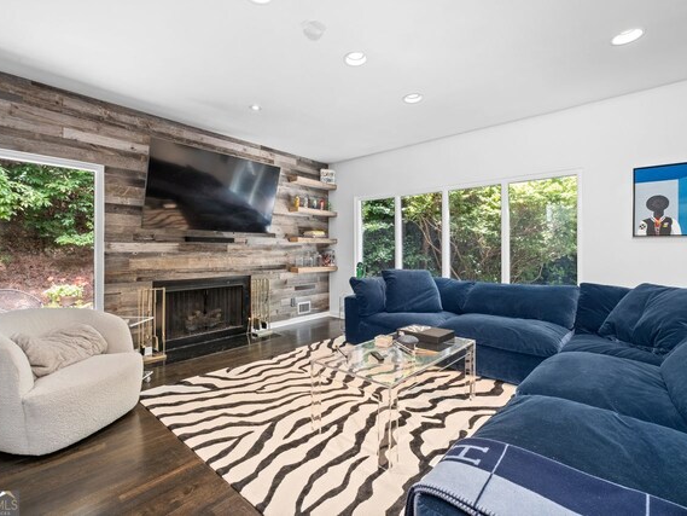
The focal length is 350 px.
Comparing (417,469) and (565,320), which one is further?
(565,320)

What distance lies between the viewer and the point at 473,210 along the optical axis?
14.7 feet

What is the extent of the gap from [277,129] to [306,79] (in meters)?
1.32

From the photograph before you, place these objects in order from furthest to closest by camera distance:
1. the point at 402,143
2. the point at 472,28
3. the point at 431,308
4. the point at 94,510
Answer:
the point at 402,143 → the point at 431,308 → the point at 472,28 → the point at 94,510

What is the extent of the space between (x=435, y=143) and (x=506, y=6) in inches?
101

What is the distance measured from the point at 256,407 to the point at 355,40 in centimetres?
265

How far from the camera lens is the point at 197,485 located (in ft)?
5.44

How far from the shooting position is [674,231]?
320cm

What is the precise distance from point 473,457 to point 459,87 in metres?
3.05

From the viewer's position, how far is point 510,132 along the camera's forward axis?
13.4ft

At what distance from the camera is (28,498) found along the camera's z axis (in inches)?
60.3

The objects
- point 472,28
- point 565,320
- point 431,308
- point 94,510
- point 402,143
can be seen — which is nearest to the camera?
point 94,510

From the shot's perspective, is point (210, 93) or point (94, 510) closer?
point (94, 510)

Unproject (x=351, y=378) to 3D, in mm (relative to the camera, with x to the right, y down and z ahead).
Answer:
(64, 1007, 2948)

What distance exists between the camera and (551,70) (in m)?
2.93

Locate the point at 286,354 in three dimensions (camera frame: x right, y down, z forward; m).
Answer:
(-0.61, 1.02, 3.70)

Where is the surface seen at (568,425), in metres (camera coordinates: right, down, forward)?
(0.80, 0.60, 1.30)

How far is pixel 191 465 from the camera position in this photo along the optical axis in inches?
71.0

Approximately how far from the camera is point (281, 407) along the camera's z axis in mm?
2464

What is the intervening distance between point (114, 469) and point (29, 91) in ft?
10.4

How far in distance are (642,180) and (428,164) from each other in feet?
7.32

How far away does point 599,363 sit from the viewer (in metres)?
2.02
